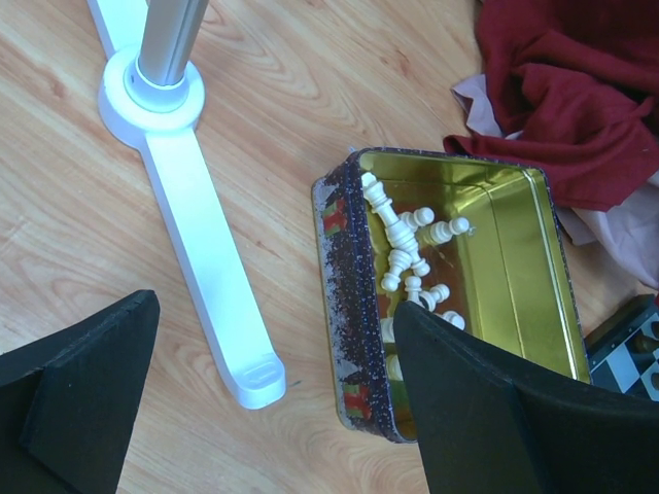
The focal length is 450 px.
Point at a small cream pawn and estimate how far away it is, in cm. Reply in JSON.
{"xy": [401, 259], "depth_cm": 30.0}
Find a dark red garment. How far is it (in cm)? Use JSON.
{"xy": [594, 64], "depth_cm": 33.8}
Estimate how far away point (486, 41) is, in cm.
40.5
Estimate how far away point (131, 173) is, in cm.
26.1
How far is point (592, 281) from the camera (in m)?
0.41
